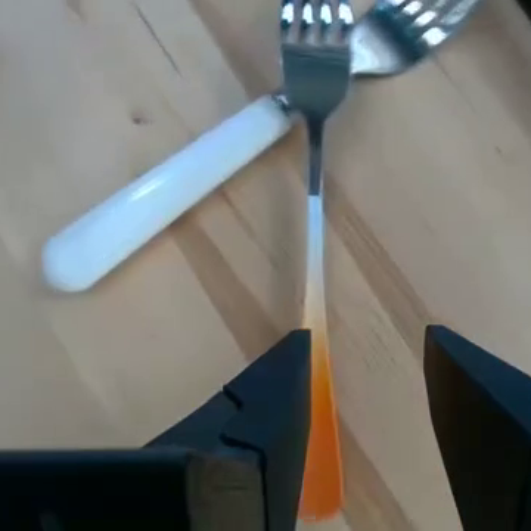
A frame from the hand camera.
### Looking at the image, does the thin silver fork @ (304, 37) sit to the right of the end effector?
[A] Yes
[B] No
[B] No

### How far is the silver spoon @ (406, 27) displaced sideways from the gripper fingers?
1.6 cm to the right

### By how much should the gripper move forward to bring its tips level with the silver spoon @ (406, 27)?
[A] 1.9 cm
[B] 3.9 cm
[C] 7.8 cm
[C] 7.8 cm

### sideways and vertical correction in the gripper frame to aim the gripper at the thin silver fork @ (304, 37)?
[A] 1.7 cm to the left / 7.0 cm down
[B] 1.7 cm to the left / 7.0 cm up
[B] 1.7 cm to the left / 7.0 cm up

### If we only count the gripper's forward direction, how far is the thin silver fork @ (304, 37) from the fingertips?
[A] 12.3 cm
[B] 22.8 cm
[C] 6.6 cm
[C] 6.6 cm

